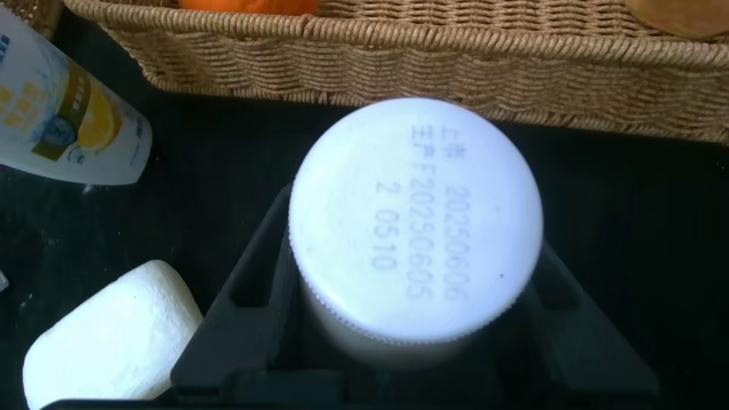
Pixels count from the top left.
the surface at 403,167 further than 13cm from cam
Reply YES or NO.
NO
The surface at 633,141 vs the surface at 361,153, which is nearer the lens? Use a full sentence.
The surface at 633,141 and the surface at 361,153 differ in depth, and the closer of them is the surface at 361,153.
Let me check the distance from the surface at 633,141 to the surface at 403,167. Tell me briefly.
Straight-line distance, the surface at 633,141 to the surface at 403,167: 19.3cm.
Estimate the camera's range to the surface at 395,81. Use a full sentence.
The distance from the camera to the surface at 395,81 is 19.7cm.
